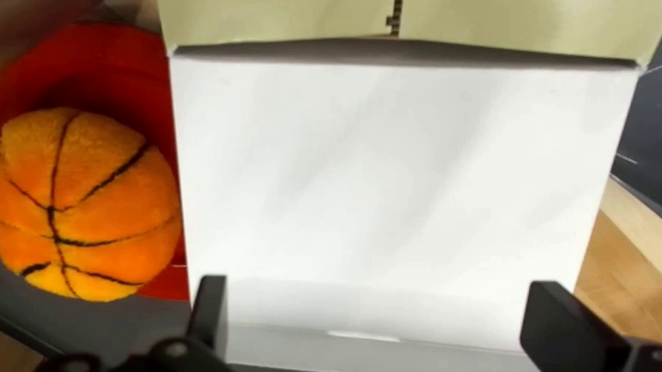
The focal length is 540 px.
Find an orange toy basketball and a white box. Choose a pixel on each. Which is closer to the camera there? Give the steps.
Orange toy basketball: pixel (81, 196), depth ≈ 34.0 cm
White box: pixel (393, 161), depth ≈ 19.5 cm
Depths: 19.5 < 34.0
Closer to the camera: white box
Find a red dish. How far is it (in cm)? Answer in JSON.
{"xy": [95, 70], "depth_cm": 36.9}
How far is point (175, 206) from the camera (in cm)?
38.8
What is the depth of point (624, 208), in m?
0.384
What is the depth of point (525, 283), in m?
0.213
